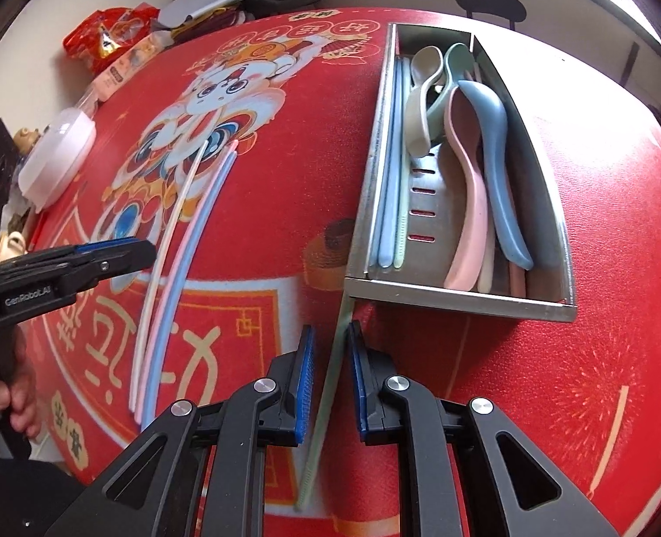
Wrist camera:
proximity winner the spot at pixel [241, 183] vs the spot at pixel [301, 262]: spot at pixel [301, 262]
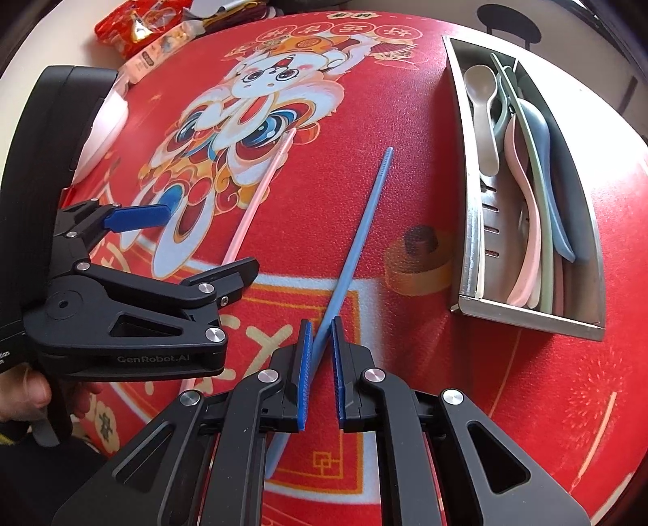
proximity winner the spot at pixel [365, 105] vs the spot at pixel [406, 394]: spot at pixel [406, 394]
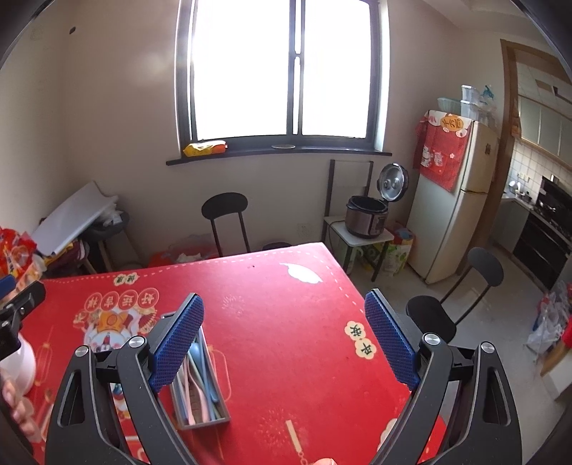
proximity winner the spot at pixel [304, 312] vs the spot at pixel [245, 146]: spot at pixel [304, 312]
